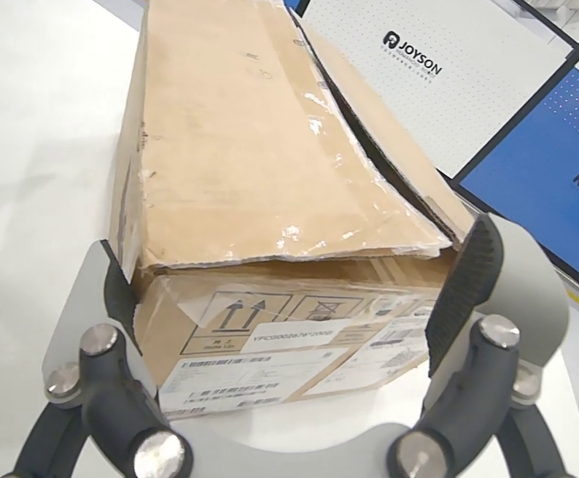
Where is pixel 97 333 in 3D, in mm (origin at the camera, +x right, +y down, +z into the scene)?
(-44, 22, 84)

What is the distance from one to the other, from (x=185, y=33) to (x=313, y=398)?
288 mm

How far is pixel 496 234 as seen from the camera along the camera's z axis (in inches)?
3.47

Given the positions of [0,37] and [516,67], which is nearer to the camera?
[0,37]

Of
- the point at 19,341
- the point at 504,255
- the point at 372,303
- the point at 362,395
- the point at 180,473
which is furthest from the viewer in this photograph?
the point at 362,395

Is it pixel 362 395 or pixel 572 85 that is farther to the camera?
pixel 572 85

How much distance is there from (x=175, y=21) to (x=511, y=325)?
0.813 ft

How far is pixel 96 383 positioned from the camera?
7.5 centimetres

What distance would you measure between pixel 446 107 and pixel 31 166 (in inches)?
94.65

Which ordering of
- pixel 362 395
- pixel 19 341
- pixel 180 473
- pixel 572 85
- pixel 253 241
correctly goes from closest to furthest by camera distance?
pixel 180 473
pixel 253 241
pixel 19 341
pixel 362 395
pixel 572 85

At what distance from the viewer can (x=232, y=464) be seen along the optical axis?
6.1 cm

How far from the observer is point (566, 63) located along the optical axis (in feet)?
6.059

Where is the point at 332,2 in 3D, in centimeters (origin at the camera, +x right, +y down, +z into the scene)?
(25.0, -146.4, 205.9)

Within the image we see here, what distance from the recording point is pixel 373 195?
161 millimetres

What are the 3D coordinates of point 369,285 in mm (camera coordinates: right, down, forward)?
(35, 23, 164)

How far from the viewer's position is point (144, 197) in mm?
123

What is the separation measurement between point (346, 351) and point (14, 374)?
201 millimetres

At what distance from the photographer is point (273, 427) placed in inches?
10.84

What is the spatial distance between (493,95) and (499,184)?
2.098 feet

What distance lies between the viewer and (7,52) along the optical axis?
15.43 inches

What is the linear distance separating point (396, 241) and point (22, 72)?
461 mm

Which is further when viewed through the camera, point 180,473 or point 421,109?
point 421,109

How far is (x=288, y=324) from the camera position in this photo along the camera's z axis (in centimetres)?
17.4
